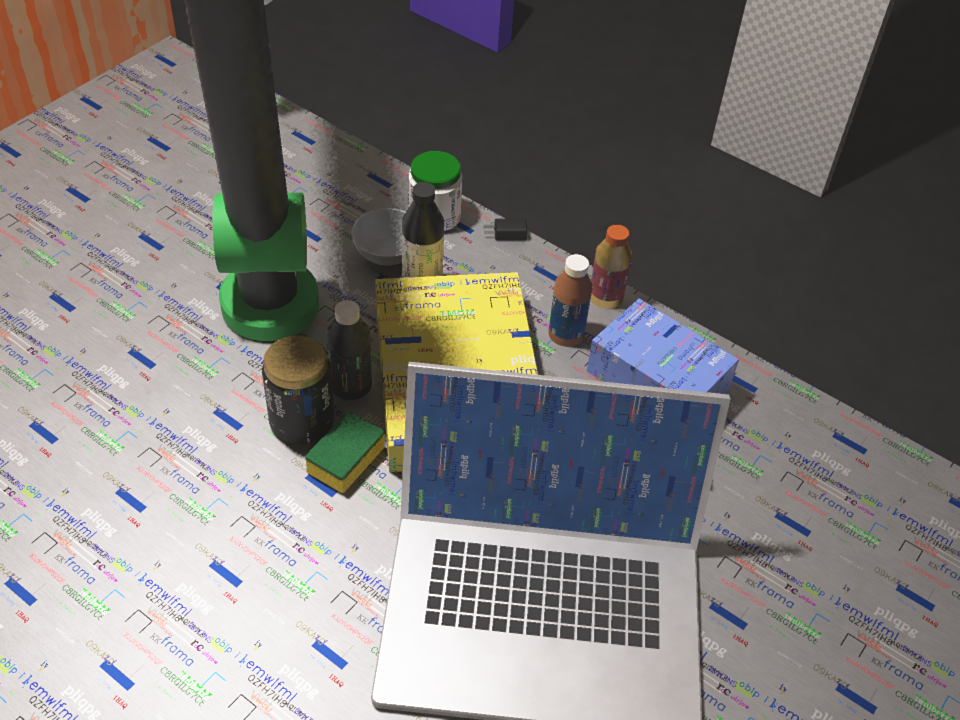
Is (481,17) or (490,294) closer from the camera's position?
(490,294)

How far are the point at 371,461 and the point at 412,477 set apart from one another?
114 millimetres

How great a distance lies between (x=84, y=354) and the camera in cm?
154.4

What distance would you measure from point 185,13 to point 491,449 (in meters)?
2.383

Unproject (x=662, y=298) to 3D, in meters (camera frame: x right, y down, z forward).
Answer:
(0.412, -0.139, 2.613)

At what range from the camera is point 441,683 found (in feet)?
4.091

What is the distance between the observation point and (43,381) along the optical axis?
1510mm

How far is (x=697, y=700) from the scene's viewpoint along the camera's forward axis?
124.8 centimetres

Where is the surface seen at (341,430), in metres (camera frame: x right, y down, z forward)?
(-0.172, 0.088, 1.438)

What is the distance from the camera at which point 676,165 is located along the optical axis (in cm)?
292.9

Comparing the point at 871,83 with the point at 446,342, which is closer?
the point at 446,342

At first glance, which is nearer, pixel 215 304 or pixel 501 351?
pixel 501 351

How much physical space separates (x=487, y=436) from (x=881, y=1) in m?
1.670

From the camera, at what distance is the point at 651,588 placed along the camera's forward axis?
1337mm

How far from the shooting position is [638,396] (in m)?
1.268

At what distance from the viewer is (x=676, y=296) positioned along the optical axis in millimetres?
2620

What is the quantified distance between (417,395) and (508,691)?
0.335 meters
